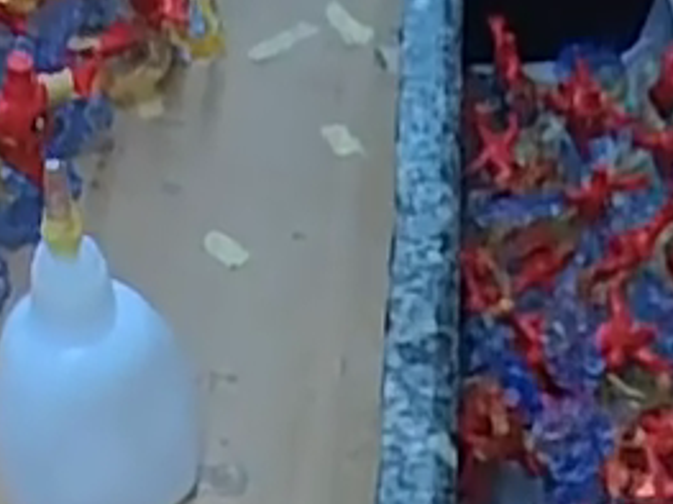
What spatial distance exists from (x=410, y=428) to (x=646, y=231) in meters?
0.37

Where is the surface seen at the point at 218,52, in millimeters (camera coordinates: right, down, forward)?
(-35, -60, 454)

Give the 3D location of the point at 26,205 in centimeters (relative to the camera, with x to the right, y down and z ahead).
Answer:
(-8.6, -1.3, 41.8)

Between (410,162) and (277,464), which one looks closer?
(277,464)

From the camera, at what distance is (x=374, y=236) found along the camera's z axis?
1.366ft

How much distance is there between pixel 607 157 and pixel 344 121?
39.5 centimetres

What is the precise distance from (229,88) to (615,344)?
25.8cm

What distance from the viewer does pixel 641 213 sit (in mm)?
740

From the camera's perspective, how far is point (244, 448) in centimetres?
35.5

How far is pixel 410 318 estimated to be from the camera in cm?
40.0

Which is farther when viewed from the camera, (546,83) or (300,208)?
(546,83)

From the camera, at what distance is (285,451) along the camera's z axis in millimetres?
355

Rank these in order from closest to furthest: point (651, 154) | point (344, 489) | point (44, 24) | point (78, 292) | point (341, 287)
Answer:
1. point (78, 292)
2. point (344, 489)
3. point (341, 287)
4. point (44, 24)
5. point (651, 154)

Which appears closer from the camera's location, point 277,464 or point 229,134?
point 277,464

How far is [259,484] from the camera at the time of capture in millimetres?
350

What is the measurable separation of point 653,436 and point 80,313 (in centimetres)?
39.8

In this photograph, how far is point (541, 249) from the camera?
2.387 ft

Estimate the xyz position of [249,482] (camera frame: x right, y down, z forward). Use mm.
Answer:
(-20, 53, 350)

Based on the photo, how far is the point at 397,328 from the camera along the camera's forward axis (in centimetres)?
39.6

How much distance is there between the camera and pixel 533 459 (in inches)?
24.13

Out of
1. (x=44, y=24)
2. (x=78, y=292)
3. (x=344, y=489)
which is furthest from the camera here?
(x=44, y=24)

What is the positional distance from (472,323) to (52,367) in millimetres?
415
